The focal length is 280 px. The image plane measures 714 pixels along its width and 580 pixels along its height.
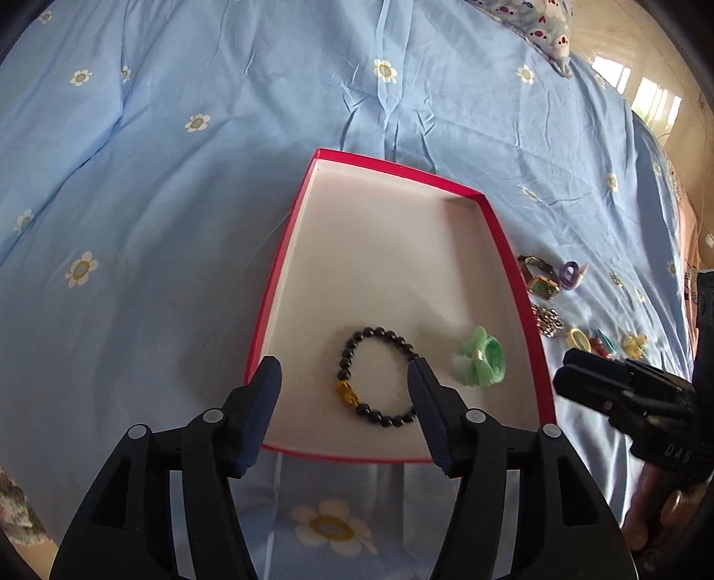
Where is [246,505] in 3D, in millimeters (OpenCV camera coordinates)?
(-50, 110, 105)

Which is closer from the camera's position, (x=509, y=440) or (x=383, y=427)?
(x=509, y=440)

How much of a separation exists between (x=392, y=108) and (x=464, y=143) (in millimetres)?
140

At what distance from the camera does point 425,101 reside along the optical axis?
37.7 cm

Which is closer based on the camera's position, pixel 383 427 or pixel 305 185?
pixel 383 427

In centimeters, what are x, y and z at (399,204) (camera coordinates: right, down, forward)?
(6.0, -9.7, 28.4)

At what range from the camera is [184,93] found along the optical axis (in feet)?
1.13

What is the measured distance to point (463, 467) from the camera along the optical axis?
60 millimetres

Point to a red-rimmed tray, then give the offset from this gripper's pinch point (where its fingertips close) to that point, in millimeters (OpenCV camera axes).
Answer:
(509, 250), offset (168, -78, 110)

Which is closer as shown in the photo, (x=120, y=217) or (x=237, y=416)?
(x=237, y=416)

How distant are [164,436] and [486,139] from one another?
566 millimetres

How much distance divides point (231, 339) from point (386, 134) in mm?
393

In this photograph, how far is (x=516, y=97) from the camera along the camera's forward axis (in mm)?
362

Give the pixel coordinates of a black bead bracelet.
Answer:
[379, 377]

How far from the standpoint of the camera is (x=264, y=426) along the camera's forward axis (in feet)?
0.27

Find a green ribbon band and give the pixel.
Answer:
(482, 362)

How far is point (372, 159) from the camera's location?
0.28 metres

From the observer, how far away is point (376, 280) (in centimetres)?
21.7

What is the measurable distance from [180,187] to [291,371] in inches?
10.09

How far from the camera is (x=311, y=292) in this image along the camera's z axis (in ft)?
0.65
